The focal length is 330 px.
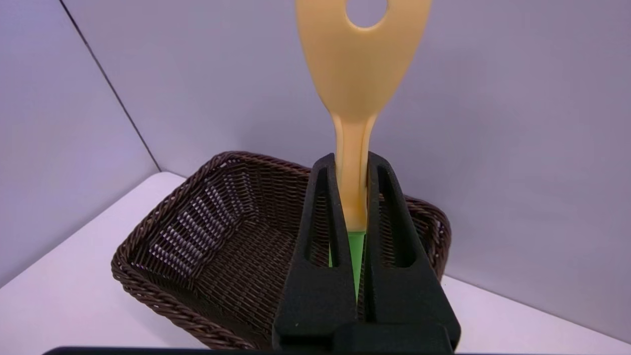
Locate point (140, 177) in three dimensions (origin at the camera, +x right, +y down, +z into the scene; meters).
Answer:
(-0.315, 0.000, 0.589)

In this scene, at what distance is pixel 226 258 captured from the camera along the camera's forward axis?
1.358 feet

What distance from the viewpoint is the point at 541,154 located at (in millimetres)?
229

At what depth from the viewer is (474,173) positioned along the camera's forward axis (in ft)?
0.882

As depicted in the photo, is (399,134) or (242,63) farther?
(242,63)

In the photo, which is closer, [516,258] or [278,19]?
[278,19]

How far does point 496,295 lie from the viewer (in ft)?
1.133

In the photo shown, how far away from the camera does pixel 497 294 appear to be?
13.54 inches

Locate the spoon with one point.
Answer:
[359, 71]

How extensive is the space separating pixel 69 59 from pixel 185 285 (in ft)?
1.157

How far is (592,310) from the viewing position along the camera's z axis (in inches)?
11.50

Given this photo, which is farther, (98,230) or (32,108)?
(98,230)

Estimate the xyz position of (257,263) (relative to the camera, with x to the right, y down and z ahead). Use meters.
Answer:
(-0.072, 0.107, 0.404)

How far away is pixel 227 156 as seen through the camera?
41.7 cm

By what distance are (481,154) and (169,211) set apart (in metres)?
0.322

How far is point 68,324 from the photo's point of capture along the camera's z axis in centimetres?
38.6

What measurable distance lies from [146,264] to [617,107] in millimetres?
409

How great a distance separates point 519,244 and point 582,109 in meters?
0.138
